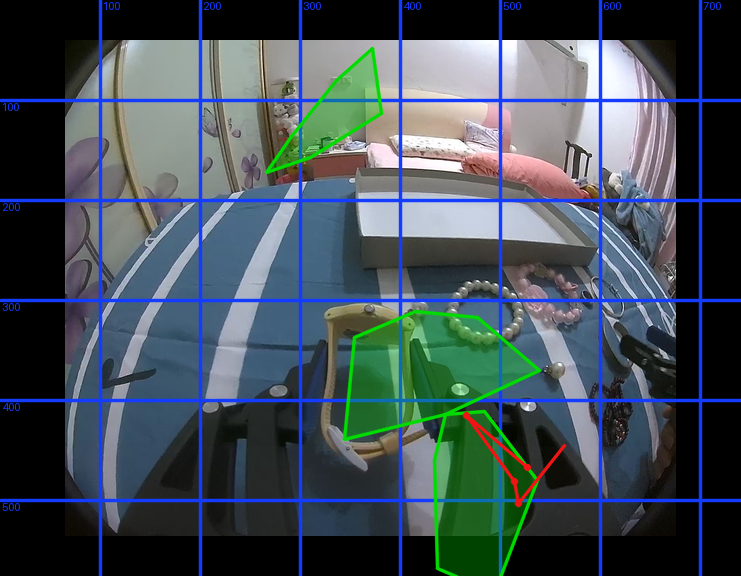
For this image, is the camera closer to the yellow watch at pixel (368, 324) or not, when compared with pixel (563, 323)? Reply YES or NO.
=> YES
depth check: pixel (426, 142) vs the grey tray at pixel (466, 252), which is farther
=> pixel (426, 142)
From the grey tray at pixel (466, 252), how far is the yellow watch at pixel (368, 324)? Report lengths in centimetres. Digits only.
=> 13.3
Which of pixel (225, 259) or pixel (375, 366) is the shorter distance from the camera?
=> pixel (375, 366)
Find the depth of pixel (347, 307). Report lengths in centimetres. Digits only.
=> 11.7
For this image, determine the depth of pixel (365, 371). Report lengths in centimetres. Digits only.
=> 14.4
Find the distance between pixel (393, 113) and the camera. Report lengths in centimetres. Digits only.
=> 162.7
